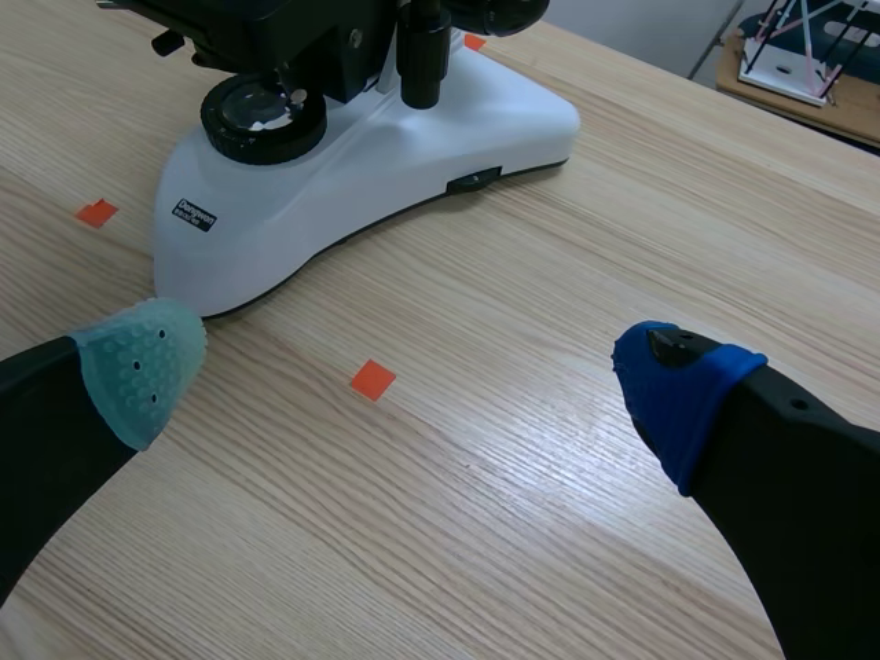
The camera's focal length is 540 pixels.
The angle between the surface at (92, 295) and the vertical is 90°.
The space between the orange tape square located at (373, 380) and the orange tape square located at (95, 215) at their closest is 0.197m.
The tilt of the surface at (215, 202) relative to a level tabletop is 24°.
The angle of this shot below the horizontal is 60°.
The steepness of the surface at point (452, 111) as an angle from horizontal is 14°.
